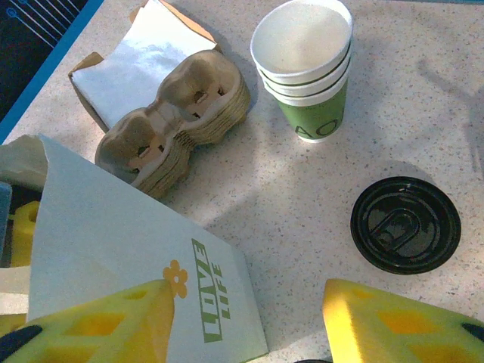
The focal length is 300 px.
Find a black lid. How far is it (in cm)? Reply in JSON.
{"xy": [405, 223], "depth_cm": 28.2}
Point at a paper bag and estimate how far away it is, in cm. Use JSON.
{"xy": [107, 240], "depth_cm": 14.1}
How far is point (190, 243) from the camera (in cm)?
22.4
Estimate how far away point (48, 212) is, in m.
0.114
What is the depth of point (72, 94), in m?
0.586
